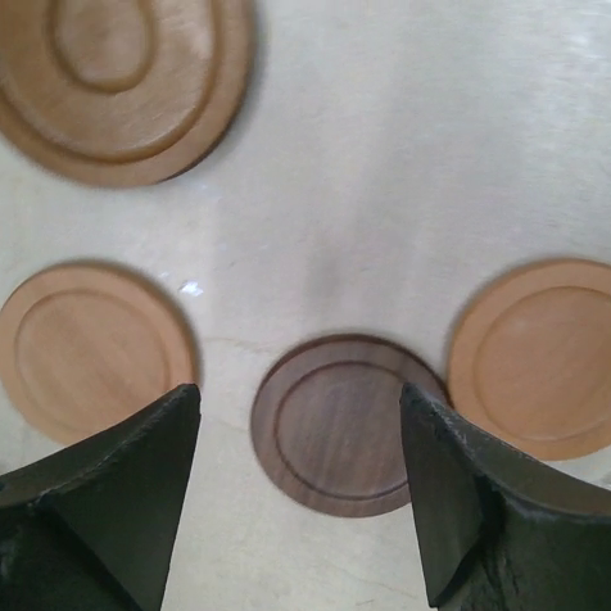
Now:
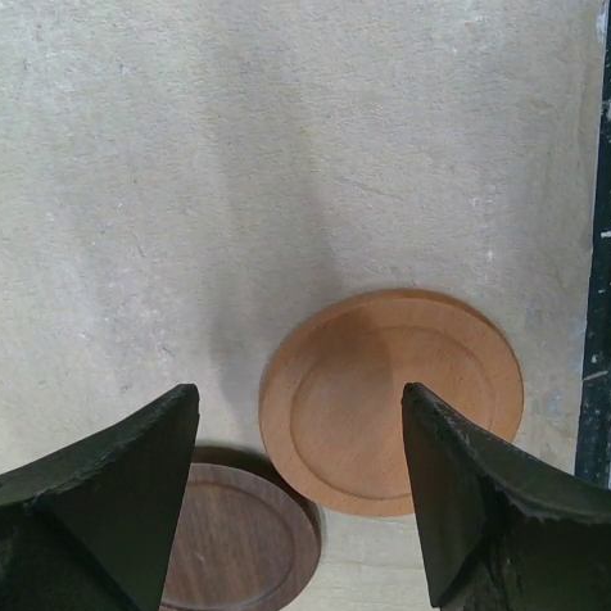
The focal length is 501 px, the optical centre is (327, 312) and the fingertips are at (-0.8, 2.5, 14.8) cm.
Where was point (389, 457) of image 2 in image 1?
[538, 402]
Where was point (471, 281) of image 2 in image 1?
out of view
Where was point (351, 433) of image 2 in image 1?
[521, 368]
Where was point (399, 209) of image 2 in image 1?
out of view
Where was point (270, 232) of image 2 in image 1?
[532, 187]
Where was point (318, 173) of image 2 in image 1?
[586, 156]
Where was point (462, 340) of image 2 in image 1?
out of view
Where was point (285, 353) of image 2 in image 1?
[502, 284]
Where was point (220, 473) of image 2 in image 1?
[406, 364]
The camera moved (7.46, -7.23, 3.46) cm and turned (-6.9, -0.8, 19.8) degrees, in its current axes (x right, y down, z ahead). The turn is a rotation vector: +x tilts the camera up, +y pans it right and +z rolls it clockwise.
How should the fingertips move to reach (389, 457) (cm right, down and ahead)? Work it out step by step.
Same point in image 1: (538, 402)
Lens distortion: small
With the camera's turn undone = (538, 402) rotated by (6.9, 0.8, -19.8) degrees = (553, 265)
Shift in y = 265 - 457 = -192 px
Pixels from centre = 265 - 312 = -47 px
Depth = (focal length * move down - pixels from centre * move ahead) / shift = (501 * (-7.23) - (-47) * 3.46) / (-192) = (-3622.23 - (-162.62)) / (-192) = -3459.61 / (-192) = 18.0 cm
Right of the camera = (x - centre x) * depth / focal length = (389 - 327) * 18.0 / 501 = 2.2 cm
Down from the camera = (y - centre y) * depth / focal length = (457 - 312) * 18.0 / 501 = 5.2 cm
From the fingertips = (right, down, depth) - fingertips = (2.2, 5.2, 18.0) - (-0.8, 2.5, 14.8) = (3.0, 2.7, 3.2) cm
Between the fingers? no
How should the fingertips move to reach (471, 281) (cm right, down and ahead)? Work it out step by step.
Same point in image 1: out of view, so can't triangulate
Depth by eye ~ 15.9 cm
Right of the camera = (x - centre x) * depth / focal length = (471 - 327) * 15.9 / 501 = 4.6 cm
Down from the camera = (y - centre y) * depth / focal length = (281 - 312) * 15.9 / 501 = -1.0 cm
From the fingertips = (right, down, depth) - fingertips = (4.6, -1.0, 15.9) - (-0.8, 2.5, 14.8) = (5.4, -3.5, 1.1) cm
Between the fingers? no
